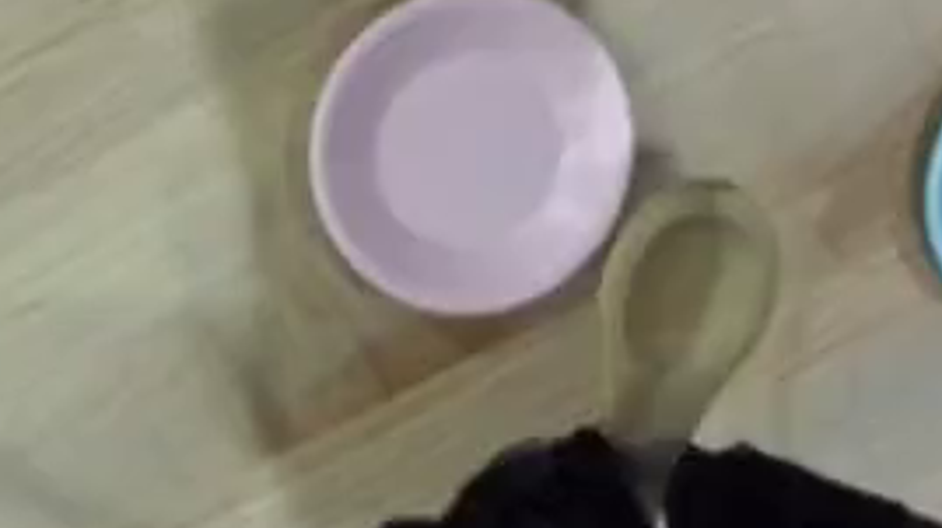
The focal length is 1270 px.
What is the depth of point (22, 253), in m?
0.320
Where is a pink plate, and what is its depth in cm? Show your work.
Position in the image: (478, 127)
Endpoints: (313, 150), (632, 150)
Size in the image = 632 - 313 = 319 px
Actual size ~ 7.8 cm
Distance = focal length * actual size / size in the image = 1270 * 7.8 / 319 = 31.1 cm
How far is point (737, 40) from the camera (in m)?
0.317
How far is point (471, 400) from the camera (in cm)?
34.2
